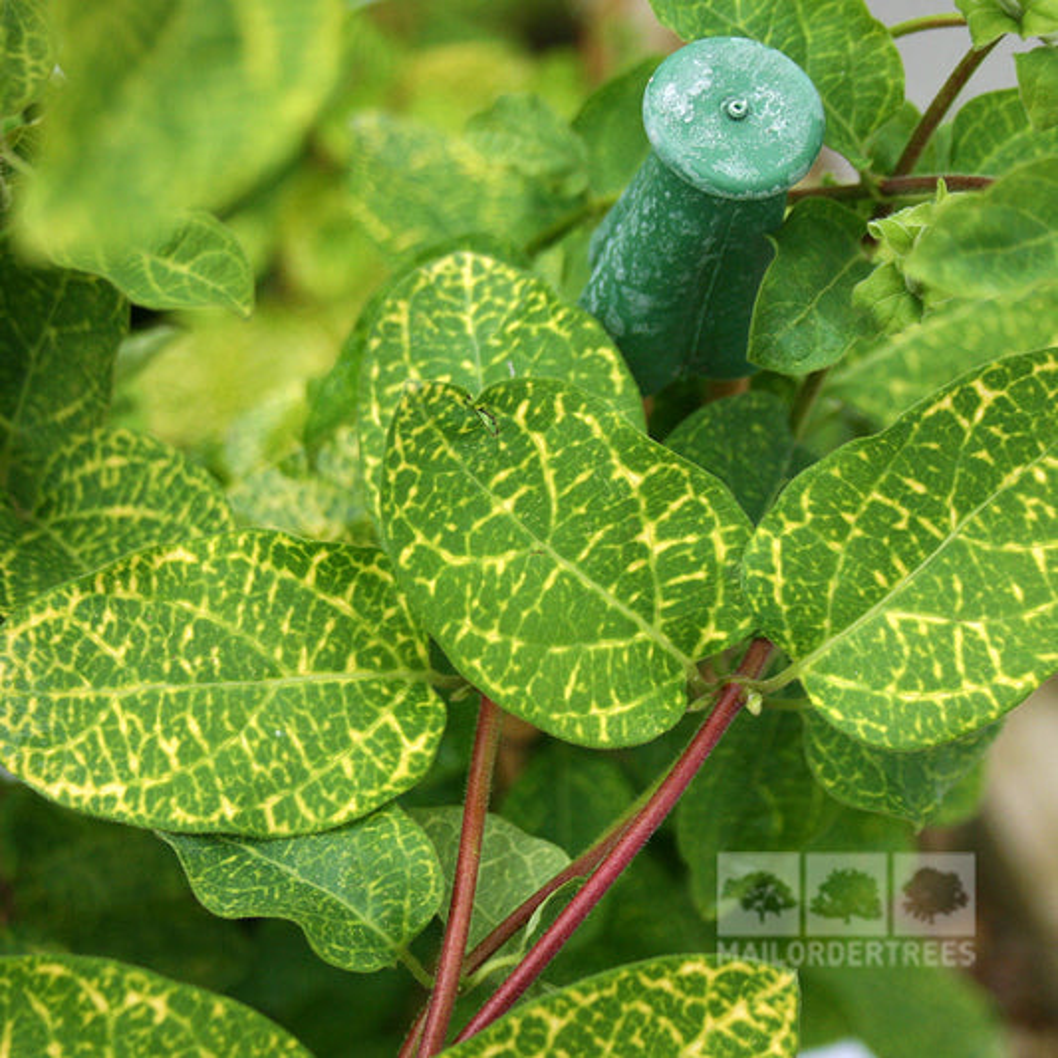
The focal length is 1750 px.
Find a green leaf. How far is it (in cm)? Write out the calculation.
Position in the image: (560, 554)
Endpoints: (401, 403), (687, 677)
Size in pixels = √((687 − 401)² + (677 − 403)²) = 396 px
True size ≈ 4.7 cm
Depth = focal length × true size / size in pixels = 1750 × 4.7 / 396 = 20.8 cm
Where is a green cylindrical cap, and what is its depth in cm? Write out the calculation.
Position in the image: (733, 118)
Endpoints: (648, 86), (818, 151)
Size in pixels = √((818 − 648)² + (151 − 86)²) = 182 px
True size ≈ 2.2 cm
Depth = focal length × true size / size in pixels = 1750 × 2.2 / 182 = 21.2 cm
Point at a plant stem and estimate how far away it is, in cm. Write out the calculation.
Position in the image: (624, 842)
Endpoints: (457, 1041), (771, 648)
Size in pixels = √((771 − 457)² + (1041 − 648)²) = 503 px
True size ≈ 6.0 cm
Depth = focal length × true size / size in pixels = 1750 × 6.0 / 503 = 20.9 cm
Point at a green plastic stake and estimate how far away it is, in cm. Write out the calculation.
Position in the image: (703, 209)
Endpoints: (644, 392), (755, 42)
Size in pixels = √((755 − 644)² + (392 − 42)²) = 367 px
True size ≈ 4.7 cm
Depth = focal length × true size / size in pixels = 1750 × 4.7 / 367 = 22.4 cm
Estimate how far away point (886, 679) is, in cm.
20.7
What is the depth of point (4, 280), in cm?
24.7
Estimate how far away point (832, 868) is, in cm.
29.9
